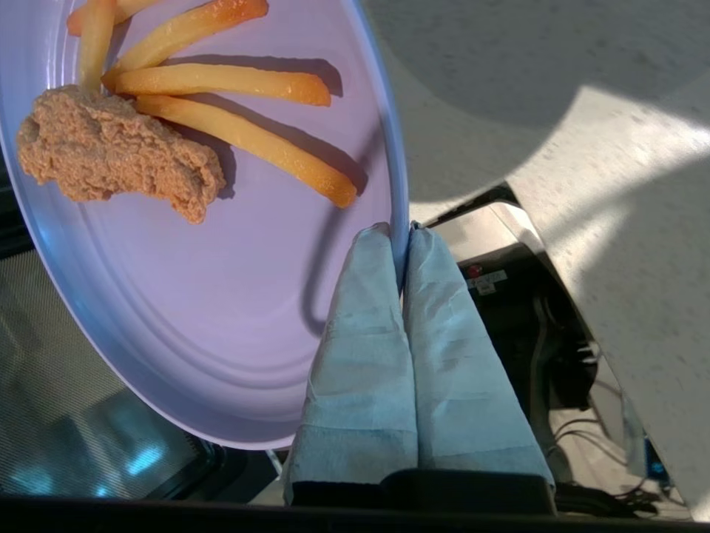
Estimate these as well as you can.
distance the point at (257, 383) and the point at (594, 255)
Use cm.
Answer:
17.6 centimeters
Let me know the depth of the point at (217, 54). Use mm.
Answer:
157 millimeters
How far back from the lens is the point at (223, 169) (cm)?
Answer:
17.0 centimeters
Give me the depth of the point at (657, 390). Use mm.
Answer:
251 millimeters
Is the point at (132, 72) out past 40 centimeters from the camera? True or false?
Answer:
false
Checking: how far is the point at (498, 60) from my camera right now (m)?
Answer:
0.230 meters
